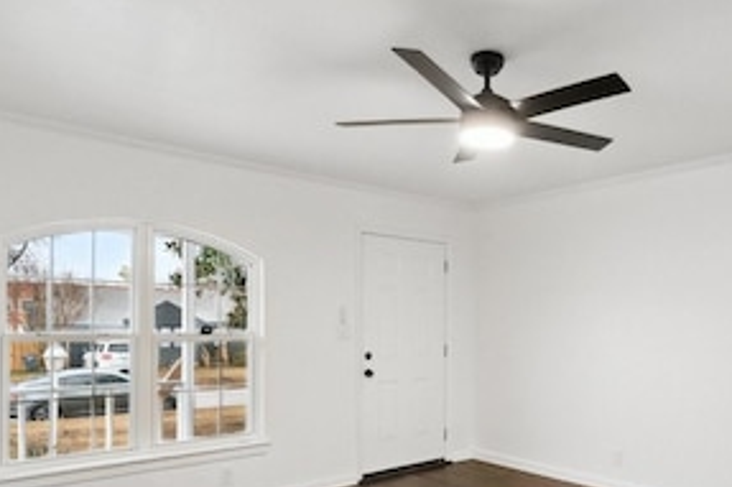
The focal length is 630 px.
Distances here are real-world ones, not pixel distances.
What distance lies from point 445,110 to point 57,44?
183cm

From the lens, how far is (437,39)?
8.90ft

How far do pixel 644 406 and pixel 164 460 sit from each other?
11.5 ft

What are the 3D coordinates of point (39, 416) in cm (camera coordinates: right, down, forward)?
(-193, 111, 431)

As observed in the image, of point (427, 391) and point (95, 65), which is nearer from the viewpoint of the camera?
point (95, 65)

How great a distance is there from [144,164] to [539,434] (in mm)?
3795

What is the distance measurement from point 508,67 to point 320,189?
2.69 meters

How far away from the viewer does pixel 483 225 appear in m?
6.26

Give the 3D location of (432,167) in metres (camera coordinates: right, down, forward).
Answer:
(0.55, -0.55, 4.81)

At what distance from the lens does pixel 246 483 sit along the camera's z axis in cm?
481

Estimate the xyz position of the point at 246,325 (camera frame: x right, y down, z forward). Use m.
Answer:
(-0.84, 0.66, 5.06)

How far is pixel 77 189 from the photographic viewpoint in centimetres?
448

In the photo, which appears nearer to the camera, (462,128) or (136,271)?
(462,128)

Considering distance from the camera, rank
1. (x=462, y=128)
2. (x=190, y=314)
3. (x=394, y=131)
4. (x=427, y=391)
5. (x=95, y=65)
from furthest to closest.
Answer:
(x=427, y=391) > (x=190, y=314) > (x=394, y=131) > (x=95, y=65) > (x=462, y=128)

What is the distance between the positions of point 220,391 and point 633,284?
3266 millimetres

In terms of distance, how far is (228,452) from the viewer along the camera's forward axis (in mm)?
4753

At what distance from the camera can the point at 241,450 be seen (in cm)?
480

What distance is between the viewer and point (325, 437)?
5.21 metres

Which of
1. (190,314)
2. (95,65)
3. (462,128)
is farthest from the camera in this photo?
(190,314)

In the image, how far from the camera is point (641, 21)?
7.91 feet

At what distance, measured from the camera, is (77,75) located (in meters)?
3.54

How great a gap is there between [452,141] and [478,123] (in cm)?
146

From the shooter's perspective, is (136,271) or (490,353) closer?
(136,271)
